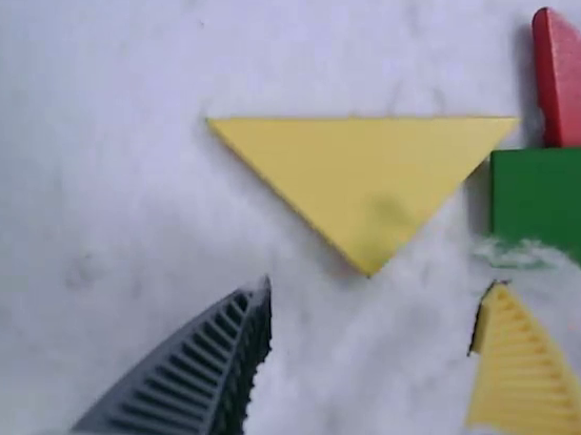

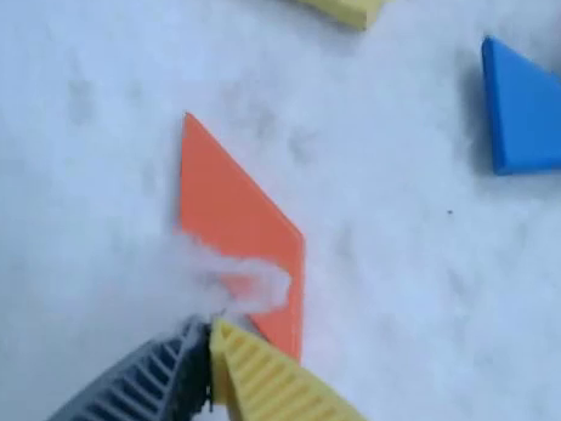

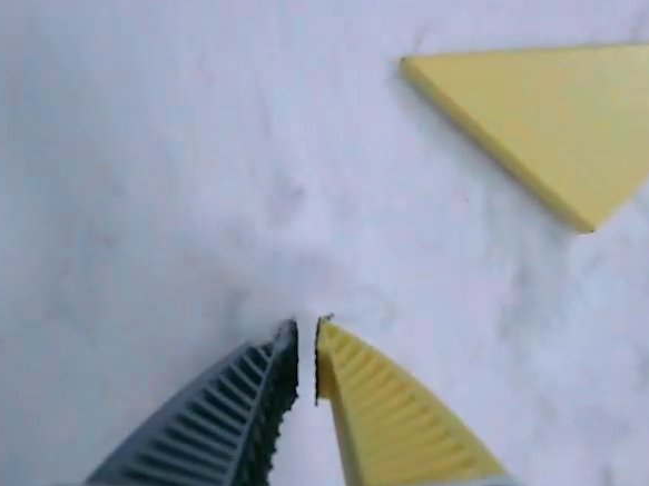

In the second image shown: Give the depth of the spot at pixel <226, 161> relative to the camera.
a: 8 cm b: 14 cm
b

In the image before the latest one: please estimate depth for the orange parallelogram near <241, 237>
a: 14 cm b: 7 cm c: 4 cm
a

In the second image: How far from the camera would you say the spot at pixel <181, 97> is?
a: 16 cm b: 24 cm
a

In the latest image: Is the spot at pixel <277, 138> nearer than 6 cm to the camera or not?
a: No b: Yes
a

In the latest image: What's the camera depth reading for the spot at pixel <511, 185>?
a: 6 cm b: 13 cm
b

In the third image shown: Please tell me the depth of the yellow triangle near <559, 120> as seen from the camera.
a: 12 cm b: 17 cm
a

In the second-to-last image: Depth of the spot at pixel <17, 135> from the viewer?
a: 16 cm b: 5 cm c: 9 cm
a

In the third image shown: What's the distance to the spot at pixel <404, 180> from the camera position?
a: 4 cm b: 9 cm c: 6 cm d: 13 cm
d

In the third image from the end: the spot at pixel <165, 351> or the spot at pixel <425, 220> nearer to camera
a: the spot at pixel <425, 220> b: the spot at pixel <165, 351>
b

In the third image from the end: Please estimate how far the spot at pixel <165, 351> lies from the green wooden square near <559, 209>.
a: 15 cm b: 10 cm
b

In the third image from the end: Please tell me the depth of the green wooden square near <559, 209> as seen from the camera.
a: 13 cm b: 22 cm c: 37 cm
a

